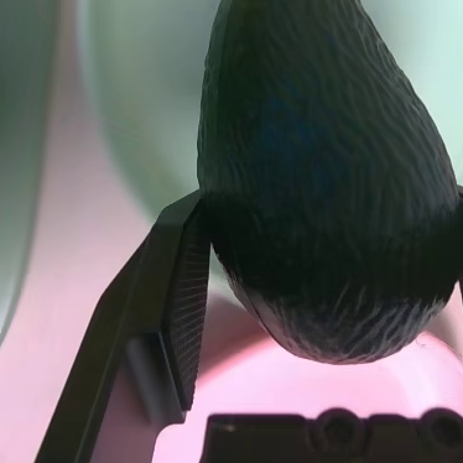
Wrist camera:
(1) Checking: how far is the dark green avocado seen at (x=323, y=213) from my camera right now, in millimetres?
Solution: The distance between the lens and the dark green avocado seen at (x=323, y=213) is 85 millimetres.
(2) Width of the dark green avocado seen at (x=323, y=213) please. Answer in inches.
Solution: Width-wise, the dark green avocado seen at (x=323, y=213) comes in at 2.0 inches.
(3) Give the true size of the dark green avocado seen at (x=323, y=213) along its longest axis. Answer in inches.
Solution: Taking its longest dimension, the dark green avocado seen at (x=323, y=213) measures about 3.0 inches.
